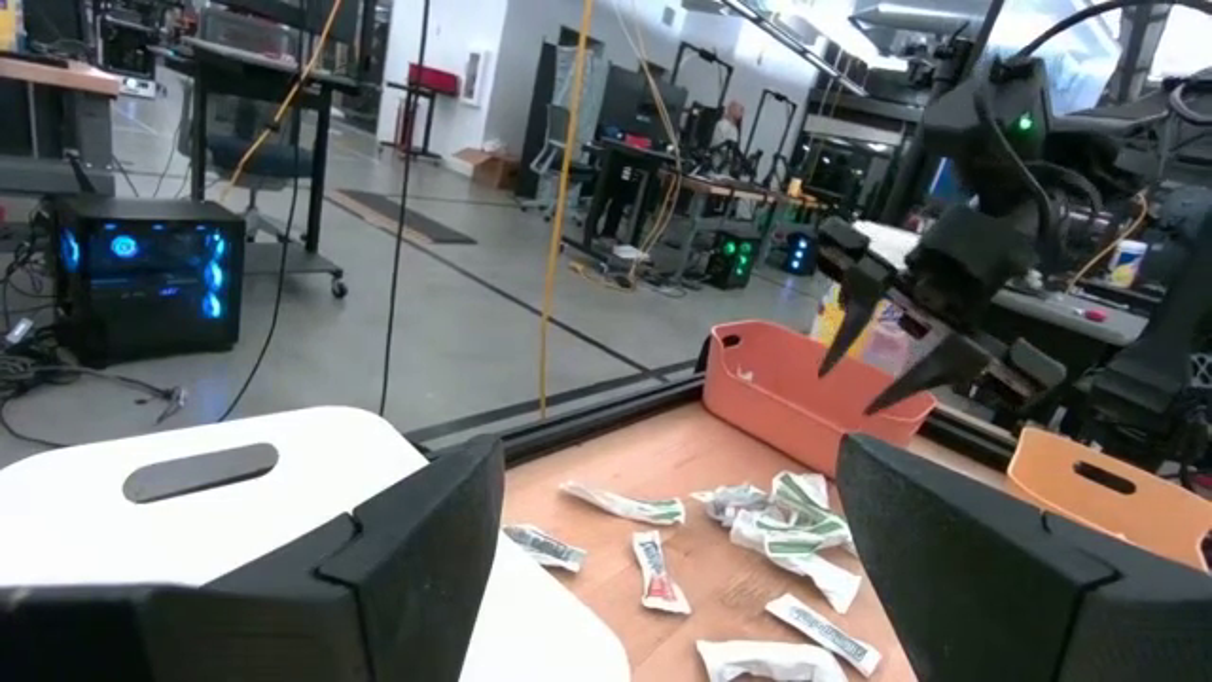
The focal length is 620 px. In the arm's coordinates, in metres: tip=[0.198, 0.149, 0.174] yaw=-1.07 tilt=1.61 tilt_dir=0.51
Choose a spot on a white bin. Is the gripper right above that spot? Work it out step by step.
White bin: pixel (230, 497)
Where the gripper would land: below the image
Error right in the image ~ -0.150 m
Error up in the image ~ 0.131 m
Image right, in the arm's axes = (cos(yaw), sin(yaw)) = (cos(-1.07), sin(-1.07)) = (0.480, -0.877)
Image up, in the arm's axes = (-sin(yaw), cos(yaw)) = (0.877, 0.480)
Move = error right * image right + error up * image up = -0.150 * (0.480, -0.877) + 0.131 * (0.877, 0.480) = (0.043, 0.194) m
New position = tip + move = (0.198, 0.149) + (0.043, 0.194) = (0.241, 0.343) m
Distance to move = sqrt(0.043**2 + 0.194**2) = 0.199 m
Lined up (within 0.02 m)? 0.199 >= 0.02, so no
